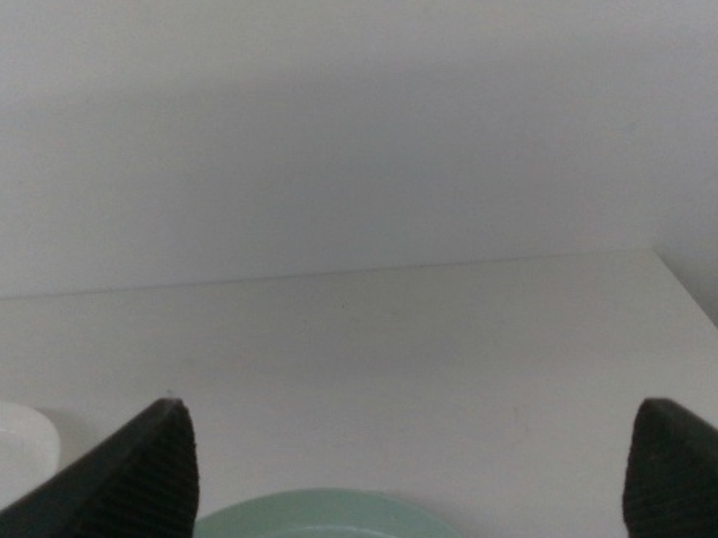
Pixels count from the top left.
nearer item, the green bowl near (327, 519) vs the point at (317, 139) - The green bowl near (327, 519)
